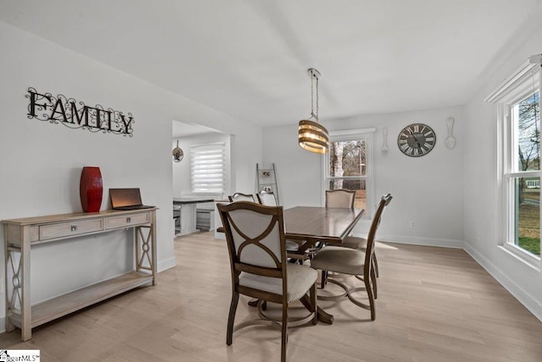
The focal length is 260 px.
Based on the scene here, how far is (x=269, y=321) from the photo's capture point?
2094 millimetres

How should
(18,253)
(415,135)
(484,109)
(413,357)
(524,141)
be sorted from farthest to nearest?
(415,135), (484,109), (524,141), (18,253), (413,357)

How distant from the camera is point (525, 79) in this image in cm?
232

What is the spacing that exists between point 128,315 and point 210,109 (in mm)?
3188

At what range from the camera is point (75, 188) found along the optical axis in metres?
2.52

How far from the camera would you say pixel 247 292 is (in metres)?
1.80

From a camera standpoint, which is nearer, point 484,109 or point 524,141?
point 524,141

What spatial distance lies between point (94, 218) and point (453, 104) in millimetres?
5232

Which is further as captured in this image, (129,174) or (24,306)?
(129,174)

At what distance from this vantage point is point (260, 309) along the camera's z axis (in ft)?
7.42

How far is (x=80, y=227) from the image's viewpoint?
227cm

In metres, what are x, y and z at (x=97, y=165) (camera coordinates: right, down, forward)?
(-1.80, -0.16, 2.73)

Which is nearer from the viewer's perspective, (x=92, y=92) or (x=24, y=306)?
(x=24, y=306)

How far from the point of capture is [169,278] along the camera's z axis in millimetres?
3128

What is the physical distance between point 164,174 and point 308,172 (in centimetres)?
300

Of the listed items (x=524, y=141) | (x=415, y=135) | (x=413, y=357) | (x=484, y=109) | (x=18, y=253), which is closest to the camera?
(x=413, y=357)

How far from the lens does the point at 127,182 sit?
9.88 ft

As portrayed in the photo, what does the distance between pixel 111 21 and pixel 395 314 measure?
3.30 meters

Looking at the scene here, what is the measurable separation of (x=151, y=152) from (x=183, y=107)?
2.97 ft

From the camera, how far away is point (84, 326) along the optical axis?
6.96 feet

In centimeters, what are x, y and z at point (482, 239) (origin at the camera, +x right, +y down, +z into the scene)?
(281, 77, 344)

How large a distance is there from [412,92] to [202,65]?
9.43 feet

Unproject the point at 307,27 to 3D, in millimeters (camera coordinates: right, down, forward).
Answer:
(289, -1229, 2073)
